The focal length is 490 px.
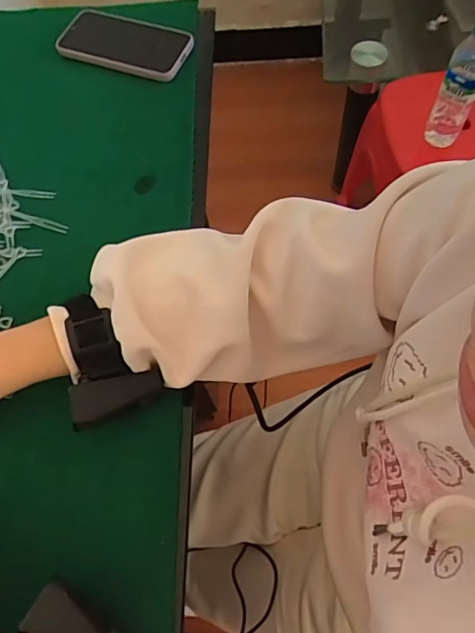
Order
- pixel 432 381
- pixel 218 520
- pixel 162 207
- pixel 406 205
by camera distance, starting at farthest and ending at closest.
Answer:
pixel 218 520
pixel 162 207
pixel 406 205
pixel 432 381

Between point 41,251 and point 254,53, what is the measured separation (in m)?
1.321

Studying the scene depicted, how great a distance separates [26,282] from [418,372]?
36.6 centimetres

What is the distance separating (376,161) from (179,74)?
0.608 m

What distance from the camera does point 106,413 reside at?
1.231 feet

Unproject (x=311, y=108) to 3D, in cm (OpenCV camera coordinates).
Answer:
(22.2, -62.0, 145.0)

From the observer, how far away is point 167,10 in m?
0.606

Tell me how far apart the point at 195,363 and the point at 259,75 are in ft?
4.592

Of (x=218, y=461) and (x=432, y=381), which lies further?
(x=218, y=461)

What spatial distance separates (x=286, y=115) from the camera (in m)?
1.464

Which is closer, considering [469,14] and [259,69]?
[469,14]

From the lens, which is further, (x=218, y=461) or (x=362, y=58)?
(x=362, y=58)

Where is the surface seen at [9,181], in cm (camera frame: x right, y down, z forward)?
(-24.1, -14.3, 52.5)

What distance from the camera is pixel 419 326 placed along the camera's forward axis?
12.56 inches

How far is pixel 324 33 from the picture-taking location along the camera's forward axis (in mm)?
1473

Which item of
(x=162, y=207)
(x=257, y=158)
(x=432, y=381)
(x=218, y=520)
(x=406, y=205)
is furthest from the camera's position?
(x=257, y=158)

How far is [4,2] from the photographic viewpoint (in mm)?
1397

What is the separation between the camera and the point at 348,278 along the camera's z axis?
0.351 metres

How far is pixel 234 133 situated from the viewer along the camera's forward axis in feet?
4.815

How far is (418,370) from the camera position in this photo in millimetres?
319

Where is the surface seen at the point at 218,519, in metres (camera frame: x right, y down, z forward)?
(-0.023, 0.247, 0.607)
